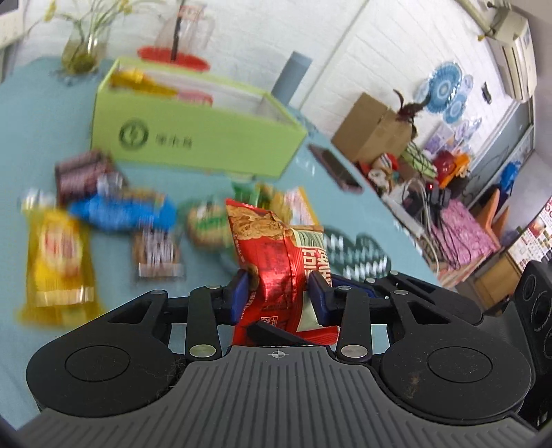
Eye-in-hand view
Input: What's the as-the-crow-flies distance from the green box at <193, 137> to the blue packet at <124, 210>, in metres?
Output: The distance is about 0.136 metres.
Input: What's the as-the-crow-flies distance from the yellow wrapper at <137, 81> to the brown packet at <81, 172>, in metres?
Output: The distance is about 0.138 metres.
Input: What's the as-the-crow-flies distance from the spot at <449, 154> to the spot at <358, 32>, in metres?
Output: The distance is about 1.076 metres.
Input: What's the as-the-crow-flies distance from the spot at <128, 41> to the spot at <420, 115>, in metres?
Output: The distance is about 1.249 metres.
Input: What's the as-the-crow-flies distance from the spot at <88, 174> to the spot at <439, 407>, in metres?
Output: The distance is about 0.279 metres.
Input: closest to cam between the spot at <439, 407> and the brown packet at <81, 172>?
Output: The closer one is the spot at <439, 407>.
